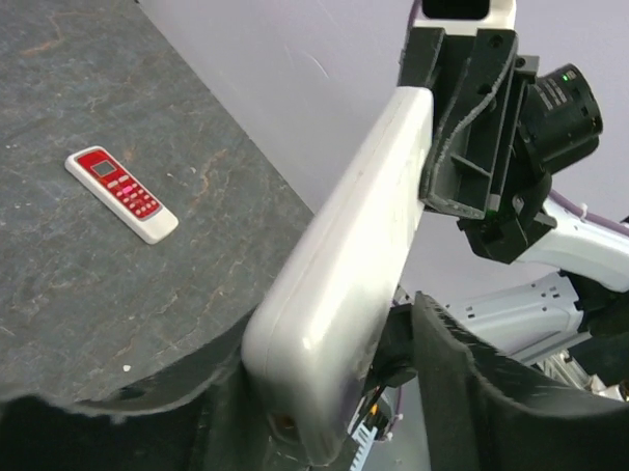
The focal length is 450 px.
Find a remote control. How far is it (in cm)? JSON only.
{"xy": [96, 168], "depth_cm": 51.2}
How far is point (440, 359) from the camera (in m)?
0.101
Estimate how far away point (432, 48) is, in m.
0.244
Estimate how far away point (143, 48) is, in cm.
73.2
